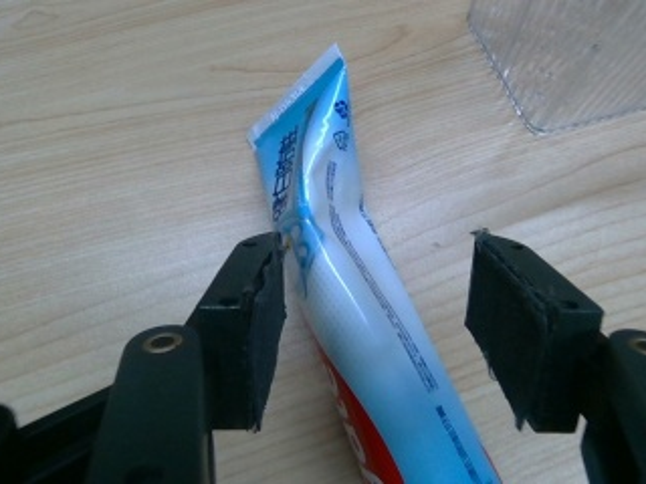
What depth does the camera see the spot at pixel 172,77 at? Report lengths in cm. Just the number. 20.8
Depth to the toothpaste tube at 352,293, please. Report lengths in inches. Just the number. 5.1
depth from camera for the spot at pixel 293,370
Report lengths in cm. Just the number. 15.8
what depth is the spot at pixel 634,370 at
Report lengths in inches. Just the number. 2.3
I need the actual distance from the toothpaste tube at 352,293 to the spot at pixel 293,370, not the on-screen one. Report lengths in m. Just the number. 0.046
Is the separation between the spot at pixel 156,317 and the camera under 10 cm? nope
